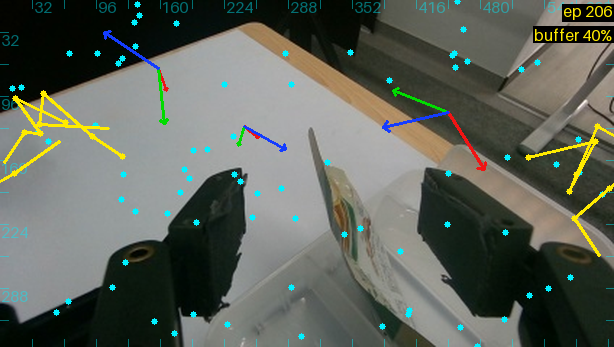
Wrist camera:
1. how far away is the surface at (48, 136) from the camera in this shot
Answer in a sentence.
The z-distance from the camera to the surface at (48, 136) is 0.371 meters.
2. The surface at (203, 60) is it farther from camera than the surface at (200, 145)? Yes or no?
yes
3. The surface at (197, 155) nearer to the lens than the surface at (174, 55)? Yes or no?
yes
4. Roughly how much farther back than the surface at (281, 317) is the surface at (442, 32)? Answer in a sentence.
Taking the surface at (281, 317) as the reference, the surface at (442, 32) is farther away by 1.234 meters.
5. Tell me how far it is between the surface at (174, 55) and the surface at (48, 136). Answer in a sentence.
As the crow flies, the surface at (174, 55) to the surface at (48, 136) is 0.202 meters.
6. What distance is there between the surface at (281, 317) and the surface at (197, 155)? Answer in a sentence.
The actual distance between the surface at (281, 317) and the surface at (197, 155) is close to 0.200 meters.
